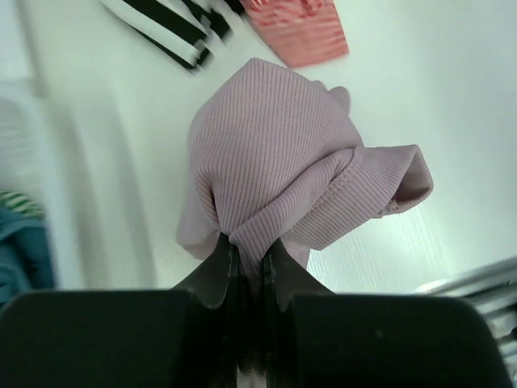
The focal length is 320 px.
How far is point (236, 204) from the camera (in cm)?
11.1
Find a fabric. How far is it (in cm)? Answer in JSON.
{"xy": [302, 30], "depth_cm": 37.9}
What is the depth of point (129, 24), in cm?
35.7
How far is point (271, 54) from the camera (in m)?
0.385
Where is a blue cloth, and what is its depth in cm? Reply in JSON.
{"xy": [26, 267], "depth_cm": 29.0}
